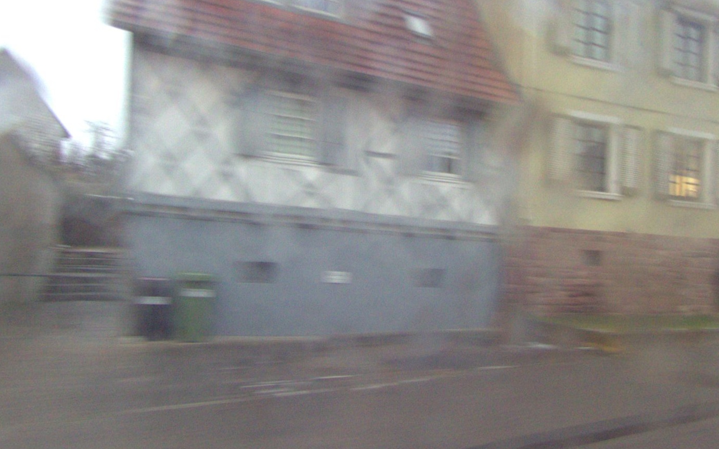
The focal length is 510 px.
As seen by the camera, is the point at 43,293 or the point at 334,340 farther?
the point at 43,293

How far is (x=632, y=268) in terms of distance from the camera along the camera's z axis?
1181 cm

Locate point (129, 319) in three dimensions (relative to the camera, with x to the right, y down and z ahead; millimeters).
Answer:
(-3670, 1463, 8044)

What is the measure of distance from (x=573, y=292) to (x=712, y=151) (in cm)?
540

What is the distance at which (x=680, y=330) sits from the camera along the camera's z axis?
8.81m

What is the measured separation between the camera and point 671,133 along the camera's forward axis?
1259cm

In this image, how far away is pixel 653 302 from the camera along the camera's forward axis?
1200 centimetres

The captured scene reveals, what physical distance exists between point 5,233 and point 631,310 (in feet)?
43.3

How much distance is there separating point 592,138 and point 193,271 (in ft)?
31.0

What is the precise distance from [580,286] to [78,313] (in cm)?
1027

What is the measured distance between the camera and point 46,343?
7044 millimetres

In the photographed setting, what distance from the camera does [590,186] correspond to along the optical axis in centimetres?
1143

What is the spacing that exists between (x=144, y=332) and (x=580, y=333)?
7.06 metres

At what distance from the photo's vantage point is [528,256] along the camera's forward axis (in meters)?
10.8

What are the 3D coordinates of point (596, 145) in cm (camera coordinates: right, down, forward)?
(550, -176, 1215)

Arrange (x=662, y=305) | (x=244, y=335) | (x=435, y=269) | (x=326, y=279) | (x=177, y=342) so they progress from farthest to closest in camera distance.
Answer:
(x=662, y=305) → (x=435, y=269) → (x=326, y=279) → (x=244, y=335) → (x=177, y=342)

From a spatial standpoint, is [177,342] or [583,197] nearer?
[177,342]

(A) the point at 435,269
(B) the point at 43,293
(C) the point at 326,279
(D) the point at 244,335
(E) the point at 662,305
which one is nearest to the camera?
(D) the point at 244,335

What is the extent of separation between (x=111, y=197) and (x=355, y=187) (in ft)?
48.0

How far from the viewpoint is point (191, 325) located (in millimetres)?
7795

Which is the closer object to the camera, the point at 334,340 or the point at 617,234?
the point at 334,340

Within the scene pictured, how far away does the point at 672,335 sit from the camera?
871cm

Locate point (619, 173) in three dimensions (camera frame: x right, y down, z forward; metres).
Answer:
(5.86, -1.09, 11.75)
